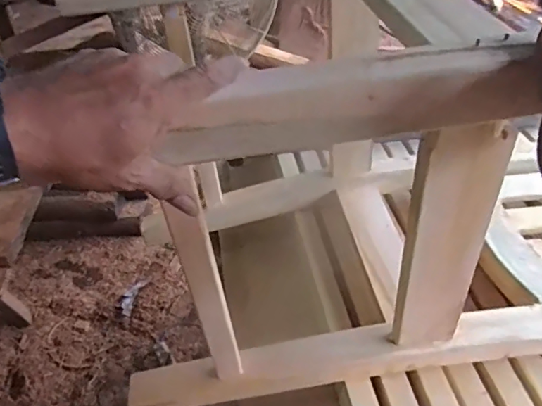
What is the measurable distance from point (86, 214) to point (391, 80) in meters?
1.935

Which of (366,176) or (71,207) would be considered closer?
(366,176)

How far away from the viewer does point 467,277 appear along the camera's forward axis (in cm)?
54.0

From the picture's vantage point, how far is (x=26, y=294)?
185.4cm

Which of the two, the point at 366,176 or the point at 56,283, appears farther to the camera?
the point at 56,283

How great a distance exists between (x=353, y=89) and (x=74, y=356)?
1.650 metres

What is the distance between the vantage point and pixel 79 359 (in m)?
1.663

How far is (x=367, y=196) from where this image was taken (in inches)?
32.90

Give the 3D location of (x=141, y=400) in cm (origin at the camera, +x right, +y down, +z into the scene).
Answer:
(-17.8, 27.0, 64.0)

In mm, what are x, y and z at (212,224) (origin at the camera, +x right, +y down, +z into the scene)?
(-109, 40, 886)

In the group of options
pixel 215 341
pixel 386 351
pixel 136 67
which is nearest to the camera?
pixel 136 67

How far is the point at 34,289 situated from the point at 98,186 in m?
1.842

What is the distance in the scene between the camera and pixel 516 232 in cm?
81.8

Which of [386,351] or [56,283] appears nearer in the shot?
[386,351]

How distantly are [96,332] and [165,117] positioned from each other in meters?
1.638

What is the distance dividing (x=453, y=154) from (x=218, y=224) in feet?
1.759

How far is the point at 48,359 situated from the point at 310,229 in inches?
48.38

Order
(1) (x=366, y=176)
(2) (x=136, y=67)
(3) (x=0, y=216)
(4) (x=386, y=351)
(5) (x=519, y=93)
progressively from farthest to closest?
(3) (x=0, y=216), (1) (x=366, y=176), (4) (x=386, y=351), (5) (x=519, y=93), (2) (x=136, y=67)

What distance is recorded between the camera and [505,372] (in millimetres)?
669

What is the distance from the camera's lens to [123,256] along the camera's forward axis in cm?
203.9

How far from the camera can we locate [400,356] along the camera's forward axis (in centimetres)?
63.2

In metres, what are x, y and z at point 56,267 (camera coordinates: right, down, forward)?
(-0.927, 0.280, 1.996)

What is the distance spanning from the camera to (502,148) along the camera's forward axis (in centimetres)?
41.7
